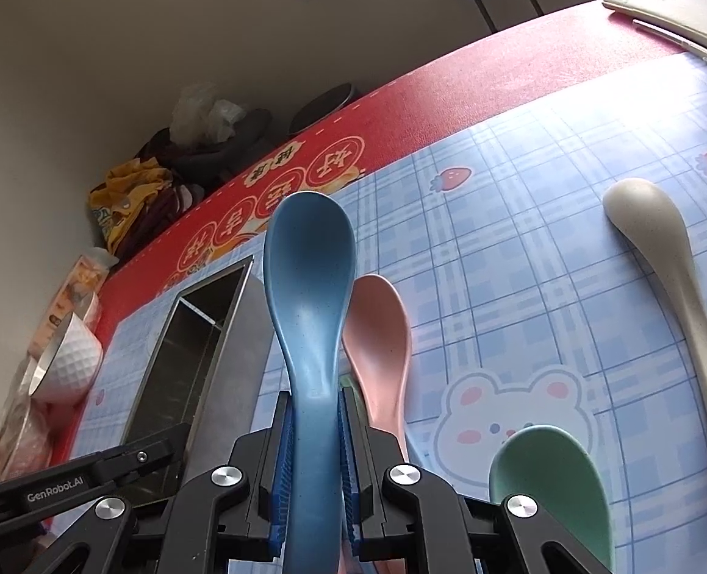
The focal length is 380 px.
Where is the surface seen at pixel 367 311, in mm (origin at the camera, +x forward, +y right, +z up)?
(188, 7, -12)

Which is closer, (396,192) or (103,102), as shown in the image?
(396,192)

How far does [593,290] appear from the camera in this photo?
141 mm

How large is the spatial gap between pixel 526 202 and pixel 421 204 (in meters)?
0.073

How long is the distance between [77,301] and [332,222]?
2.598ft

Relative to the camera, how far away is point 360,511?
0.066 m

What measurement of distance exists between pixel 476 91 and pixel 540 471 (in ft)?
1.032

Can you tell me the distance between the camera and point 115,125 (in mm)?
1056

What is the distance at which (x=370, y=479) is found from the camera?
75mm

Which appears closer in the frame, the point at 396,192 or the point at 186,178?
the point at 396,192

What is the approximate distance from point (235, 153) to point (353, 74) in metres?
0.441

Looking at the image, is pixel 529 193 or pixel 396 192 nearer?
pixel 529 193

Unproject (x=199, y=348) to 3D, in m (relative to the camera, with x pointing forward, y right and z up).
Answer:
(0.285, -0.124, -0.049)

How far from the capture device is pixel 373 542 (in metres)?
0.059

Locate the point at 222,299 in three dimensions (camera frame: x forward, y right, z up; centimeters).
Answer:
(27.9, -10.0, -0.9)

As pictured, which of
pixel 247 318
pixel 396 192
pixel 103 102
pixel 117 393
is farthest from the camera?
pixel 103 102

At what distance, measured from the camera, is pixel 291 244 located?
13.7 cm

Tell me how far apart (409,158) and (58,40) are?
1.445 meters

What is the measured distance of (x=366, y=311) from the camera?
18.8 cm

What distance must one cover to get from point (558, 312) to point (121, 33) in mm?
1400

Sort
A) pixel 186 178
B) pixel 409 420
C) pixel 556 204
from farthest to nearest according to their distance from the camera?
1. pixel 186 178
2. pixel 556 204
3. pixel 409 420

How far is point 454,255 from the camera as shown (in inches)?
7.92

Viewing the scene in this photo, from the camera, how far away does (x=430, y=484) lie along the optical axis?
73 millimetres
